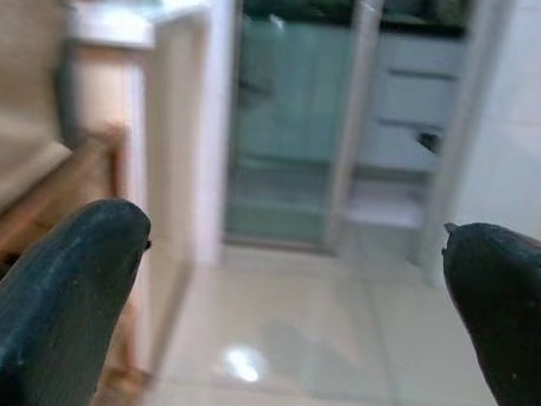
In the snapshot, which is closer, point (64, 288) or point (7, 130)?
point (64, 288)

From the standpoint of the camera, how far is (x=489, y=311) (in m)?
0.087

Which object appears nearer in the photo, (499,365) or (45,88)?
(499,365)

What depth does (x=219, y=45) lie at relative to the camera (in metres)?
1.124

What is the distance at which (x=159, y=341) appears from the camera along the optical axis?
108.6 cm

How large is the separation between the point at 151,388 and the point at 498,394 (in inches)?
39.53

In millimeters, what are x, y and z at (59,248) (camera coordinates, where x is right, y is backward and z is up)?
(-32, -72, -7)

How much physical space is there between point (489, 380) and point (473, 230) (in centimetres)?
2.7

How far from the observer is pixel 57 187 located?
0.534 meters

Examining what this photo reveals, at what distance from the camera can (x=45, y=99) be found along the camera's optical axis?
19.89 inches

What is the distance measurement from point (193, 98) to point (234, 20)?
0.225 meters

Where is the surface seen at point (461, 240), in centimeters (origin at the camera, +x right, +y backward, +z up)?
(3.7, -9.5, -0.7)

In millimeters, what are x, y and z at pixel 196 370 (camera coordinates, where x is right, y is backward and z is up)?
(-159, -1034, -362)

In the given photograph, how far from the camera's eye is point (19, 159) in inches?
17.99

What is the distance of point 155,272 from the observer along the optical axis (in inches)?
36.52

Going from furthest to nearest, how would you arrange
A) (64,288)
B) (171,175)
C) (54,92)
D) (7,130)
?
(171,175), (54,92), (7,130), (64,288)

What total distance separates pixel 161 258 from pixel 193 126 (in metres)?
0.325

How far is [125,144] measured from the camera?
0.753 meters

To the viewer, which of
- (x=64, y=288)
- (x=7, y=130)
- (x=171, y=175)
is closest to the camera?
(x=64, y=288)

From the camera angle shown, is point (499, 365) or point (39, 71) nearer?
point (499, 365)

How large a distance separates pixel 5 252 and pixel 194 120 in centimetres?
71.7

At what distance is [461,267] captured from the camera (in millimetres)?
95
